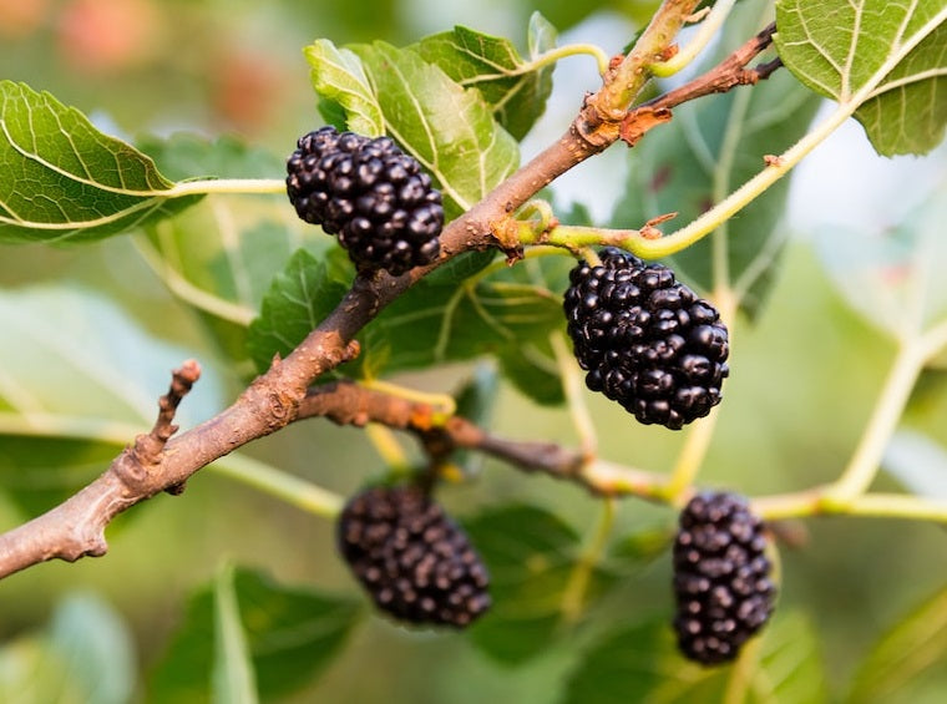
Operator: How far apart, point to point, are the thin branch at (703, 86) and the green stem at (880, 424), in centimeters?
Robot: 8.0 centimeters.
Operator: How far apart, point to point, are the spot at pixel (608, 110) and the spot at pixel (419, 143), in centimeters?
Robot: 2.6 centimeters.
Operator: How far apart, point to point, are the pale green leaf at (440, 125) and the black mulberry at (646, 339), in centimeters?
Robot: 3.8 centimeters.
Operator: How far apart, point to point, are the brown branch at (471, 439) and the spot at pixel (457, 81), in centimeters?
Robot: 6.1 centimeters.
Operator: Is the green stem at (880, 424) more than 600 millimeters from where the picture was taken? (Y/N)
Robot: N.
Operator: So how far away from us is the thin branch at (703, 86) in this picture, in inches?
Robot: 7.8 inches.
